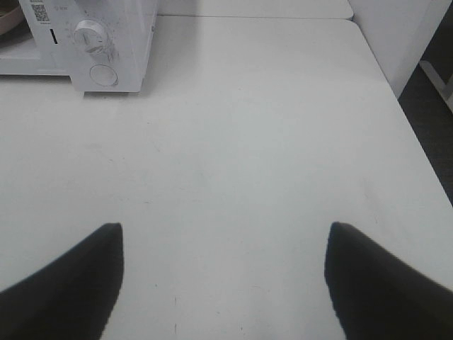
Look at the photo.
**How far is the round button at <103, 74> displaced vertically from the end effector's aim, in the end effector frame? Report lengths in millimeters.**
A correction of 3 millimetres up.

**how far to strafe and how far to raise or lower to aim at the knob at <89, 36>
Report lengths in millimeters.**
155 millimetres left and 54 millimetres up to line up with the knob at <89, 36>.

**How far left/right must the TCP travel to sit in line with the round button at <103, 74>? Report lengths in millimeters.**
Something like 159 millimetres left.

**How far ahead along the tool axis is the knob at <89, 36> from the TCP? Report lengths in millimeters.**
About 348 millimetres along the axis.

